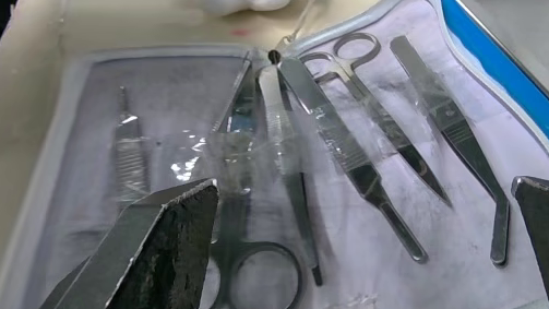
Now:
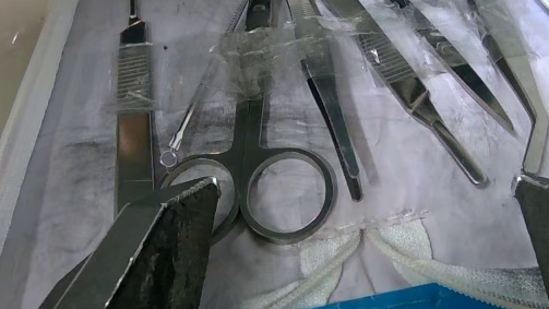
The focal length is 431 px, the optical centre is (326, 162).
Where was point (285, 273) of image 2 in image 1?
out of view
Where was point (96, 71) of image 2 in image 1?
[97, 165]
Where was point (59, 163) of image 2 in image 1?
[64, 252]
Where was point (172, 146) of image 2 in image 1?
hidden
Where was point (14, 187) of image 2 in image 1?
[24, 275]
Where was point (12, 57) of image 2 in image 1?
[18, 147]
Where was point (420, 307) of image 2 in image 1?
out of view
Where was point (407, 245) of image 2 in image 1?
out of view
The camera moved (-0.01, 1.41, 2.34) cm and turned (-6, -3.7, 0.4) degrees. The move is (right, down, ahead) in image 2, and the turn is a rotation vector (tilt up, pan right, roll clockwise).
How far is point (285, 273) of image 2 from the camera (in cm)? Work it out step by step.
Same point in image 1: out of view, so can't triangulate
Depth by eye ≈ 9.3 cm
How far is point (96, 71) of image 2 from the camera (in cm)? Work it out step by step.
Same point in image 1: (97, 165)
Lens distortion: small
Corrected for the turn = (97, 165) rotated by (6, 3.7, -0.4) degrees = (131, 122)
Shift in y = 122 - 71 = 51 px
Pixels from centre = 122 - 162 = -40 px
Depth = (focal length × move down - pixels from centre × move ahead) / shift = (431 × 1.41 - (-40) × 2.34) / 51 = (607.71 - (-93.6)) / 51 = 701.31 / 51 = 13.8 cm
